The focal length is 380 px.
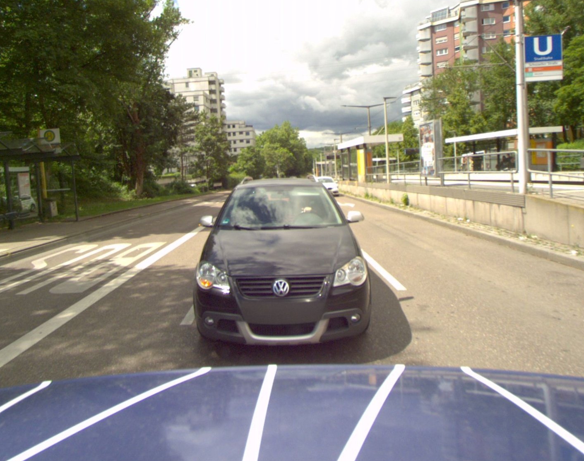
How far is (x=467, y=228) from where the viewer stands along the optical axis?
9892 mm

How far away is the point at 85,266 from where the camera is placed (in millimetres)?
7526

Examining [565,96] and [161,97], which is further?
[565,96]

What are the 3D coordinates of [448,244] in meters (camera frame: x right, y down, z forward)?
(3.44, 0.26, 8.68)

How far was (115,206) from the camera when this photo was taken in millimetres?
20123

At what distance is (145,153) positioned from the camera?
26.9 metres

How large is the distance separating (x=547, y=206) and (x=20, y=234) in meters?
13.9

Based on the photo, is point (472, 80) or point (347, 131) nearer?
point (472, 80)

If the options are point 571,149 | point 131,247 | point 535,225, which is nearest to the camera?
point 535,225

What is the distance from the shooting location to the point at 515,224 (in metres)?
8.20

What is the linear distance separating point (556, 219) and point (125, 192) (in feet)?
86.5

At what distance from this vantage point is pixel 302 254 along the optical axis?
3.63 m

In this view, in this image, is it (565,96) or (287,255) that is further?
(565,96)

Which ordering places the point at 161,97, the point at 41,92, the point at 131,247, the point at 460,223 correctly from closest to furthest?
the point at 131,247
the point at 460,223
the point at 41,92
the point at 161,97

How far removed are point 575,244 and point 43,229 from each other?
14519 mm

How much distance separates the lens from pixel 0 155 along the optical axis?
9849 mm

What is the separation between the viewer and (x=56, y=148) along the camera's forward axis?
12.2 metres

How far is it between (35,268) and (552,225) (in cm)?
979

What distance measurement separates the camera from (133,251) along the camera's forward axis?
8.78m

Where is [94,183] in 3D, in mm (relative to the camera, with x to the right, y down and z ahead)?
(-14025, -3335, 25694)

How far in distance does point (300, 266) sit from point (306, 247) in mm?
468

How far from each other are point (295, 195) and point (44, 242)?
8.43 metres

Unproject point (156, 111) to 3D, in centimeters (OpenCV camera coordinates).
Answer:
(-1011, -886, 2652)
